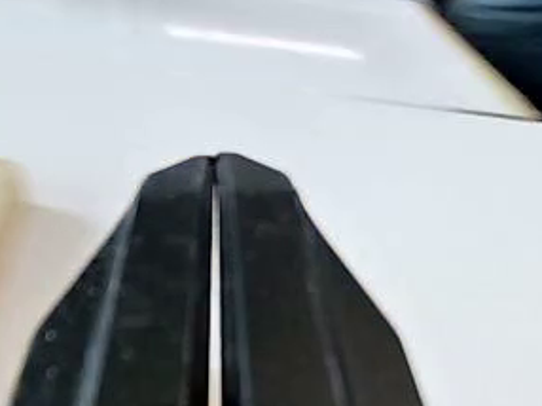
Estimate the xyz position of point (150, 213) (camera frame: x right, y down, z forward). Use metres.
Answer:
(-0.016, 0.001, 0.074)

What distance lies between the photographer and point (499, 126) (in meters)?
0.45

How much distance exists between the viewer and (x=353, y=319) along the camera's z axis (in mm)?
67

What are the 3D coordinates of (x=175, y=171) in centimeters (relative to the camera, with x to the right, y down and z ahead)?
(-1.4, -0.5, 8.5)

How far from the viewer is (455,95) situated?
0.48 m

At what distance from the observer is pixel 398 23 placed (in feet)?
1.99

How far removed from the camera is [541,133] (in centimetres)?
44.6

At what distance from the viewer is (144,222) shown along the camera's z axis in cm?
7.3

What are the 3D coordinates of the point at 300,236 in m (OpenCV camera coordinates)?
(0.004, 0.004, 0.074)

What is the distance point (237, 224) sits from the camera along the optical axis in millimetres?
74

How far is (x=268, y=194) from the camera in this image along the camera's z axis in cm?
8.0

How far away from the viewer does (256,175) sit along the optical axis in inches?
3.31
